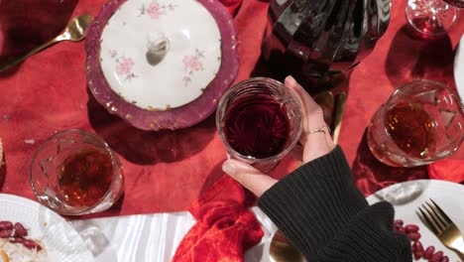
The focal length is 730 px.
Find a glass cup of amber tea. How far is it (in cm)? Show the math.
Location: (76, 174)
Edges: (32, 162), (123, 186)
Size in the image = sqrt((123 - 32)^2 + (186 - 162)^2) = 94 px
Real size ≈ 9.0 cm
Depth = focal length * real size / size in the image = 730 * 9.0 / 94 = 69.9 cm
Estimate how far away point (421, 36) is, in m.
0.738
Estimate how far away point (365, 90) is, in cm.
72.9
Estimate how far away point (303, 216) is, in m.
0.608
